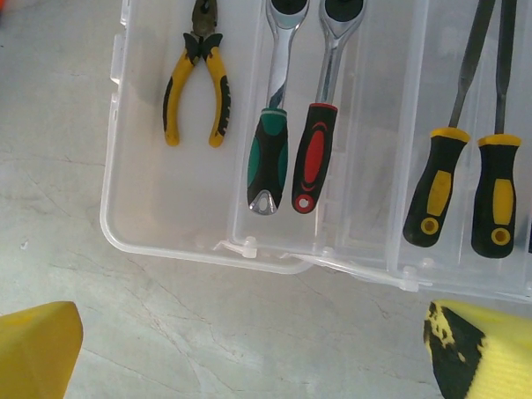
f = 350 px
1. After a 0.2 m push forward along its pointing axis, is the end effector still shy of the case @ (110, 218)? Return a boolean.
False
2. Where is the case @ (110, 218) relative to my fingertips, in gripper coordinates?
The gripper should go 97 mm left, 53 mm down and 139 mm forward.
